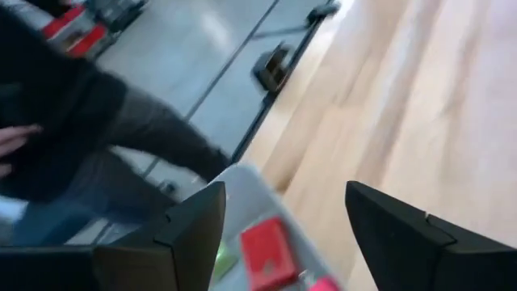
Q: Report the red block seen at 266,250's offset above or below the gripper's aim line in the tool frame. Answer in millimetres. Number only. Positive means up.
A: -114
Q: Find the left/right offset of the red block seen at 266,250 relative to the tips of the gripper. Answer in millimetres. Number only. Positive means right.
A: -4
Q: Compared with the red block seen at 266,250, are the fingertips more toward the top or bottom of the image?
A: top
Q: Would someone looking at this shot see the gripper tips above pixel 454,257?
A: yes
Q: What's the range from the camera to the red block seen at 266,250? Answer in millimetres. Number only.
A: 235
